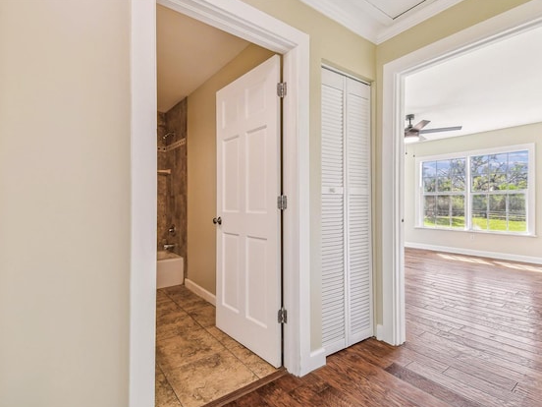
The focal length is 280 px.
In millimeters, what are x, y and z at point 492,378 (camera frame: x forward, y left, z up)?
(1749, -1394, -1104)

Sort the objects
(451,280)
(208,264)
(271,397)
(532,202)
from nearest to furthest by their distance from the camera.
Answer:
(271,397), (208,264), (451,280), (532,202)

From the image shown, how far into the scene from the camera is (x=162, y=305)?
9.96 feet

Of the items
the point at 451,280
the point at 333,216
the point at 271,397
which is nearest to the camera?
the point at 271,397

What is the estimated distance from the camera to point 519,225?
17.4 feet

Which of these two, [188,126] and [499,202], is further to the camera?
[499,202]

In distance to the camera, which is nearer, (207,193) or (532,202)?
(207,193)

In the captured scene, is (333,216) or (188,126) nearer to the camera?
(333,216)

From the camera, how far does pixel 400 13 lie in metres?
2.01

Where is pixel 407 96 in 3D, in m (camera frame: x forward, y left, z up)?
(3.84, -1.88, 1.46)

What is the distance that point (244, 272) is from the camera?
2134 millimetres

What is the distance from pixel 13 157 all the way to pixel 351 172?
6.35ft

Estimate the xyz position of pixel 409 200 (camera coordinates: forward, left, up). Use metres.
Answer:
(6.91, -3.43, 0.08)

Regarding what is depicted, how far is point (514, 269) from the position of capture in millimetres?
4672

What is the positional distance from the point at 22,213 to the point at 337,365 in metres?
1.94

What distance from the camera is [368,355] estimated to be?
6.65 feet

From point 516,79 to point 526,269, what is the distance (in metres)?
3.27

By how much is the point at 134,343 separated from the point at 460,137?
7025 millimetres

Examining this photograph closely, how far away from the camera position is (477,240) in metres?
5.85

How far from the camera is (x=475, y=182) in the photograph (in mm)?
5874

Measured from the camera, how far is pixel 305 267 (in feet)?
5.99

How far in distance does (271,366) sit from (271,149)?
1.45 metres

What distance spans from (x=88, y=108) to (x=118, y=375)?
3.80 ft
